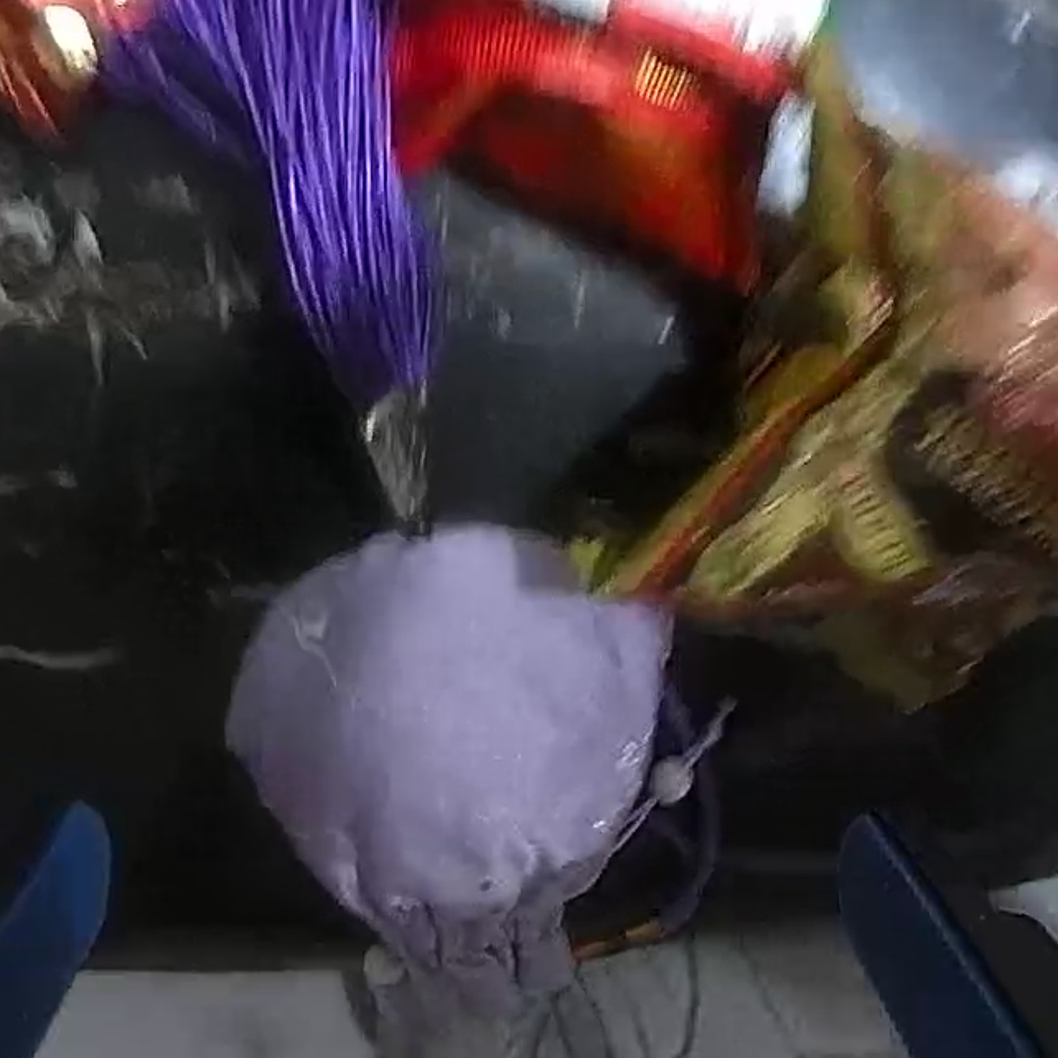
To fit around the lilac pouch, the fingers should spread 6.0 cm.
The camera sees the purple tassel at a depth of 11.3 cm.
